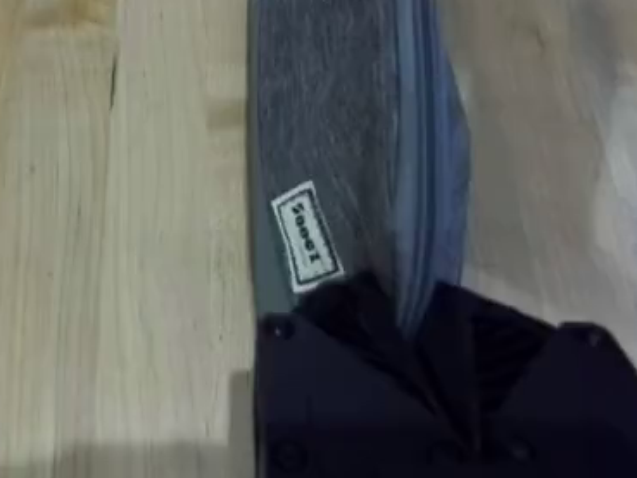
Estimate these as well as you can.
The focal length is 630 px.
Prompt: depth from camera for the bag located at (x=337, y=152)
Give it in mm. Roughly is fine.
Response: 201 mm

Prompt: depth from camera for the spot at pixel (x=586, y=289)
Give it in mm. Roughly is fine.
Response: 279 mm

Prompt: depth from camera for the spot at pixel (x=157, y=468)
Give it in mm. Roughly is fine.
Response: 228 mm

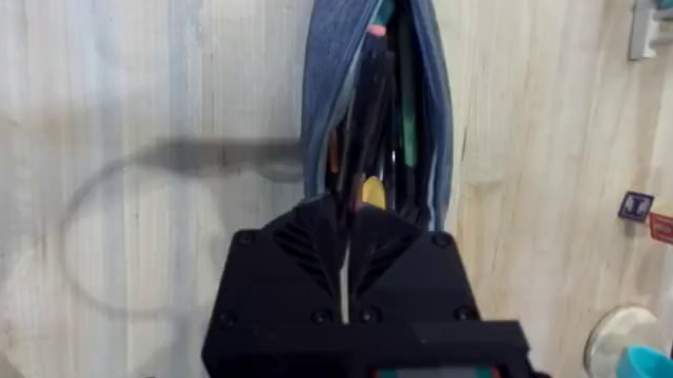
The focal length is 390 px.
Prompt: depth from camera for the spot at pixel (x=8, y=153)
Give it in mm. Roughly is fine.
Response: 270 mm

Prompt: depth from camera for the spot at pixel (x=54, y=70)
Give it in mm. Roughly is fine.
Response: 268 mm

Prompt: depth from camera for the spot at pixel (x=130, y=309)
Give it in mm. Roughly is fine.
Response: 307 mm

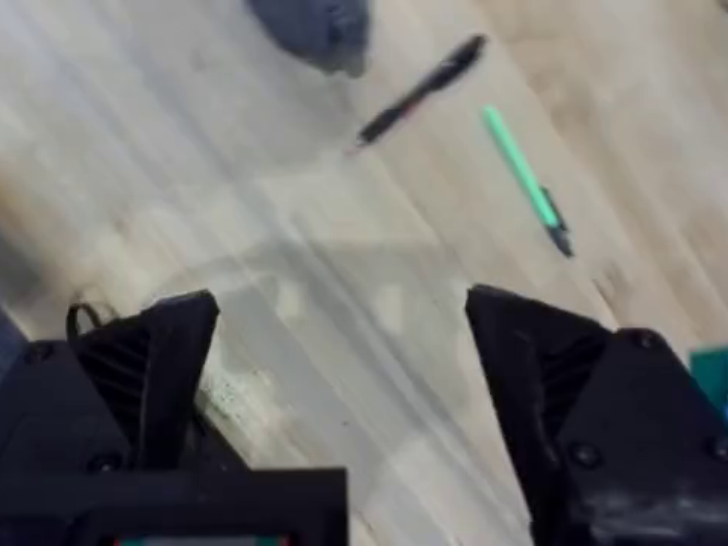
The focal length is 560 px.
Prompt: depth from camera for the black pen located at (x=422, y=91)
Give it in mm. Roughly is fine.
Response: 446 mm

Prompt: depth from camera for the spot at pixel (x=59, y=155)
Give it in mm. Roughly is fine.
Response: 412 mm

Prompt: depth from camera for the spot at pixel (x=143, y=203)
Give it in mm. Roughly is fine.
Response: 426 mm

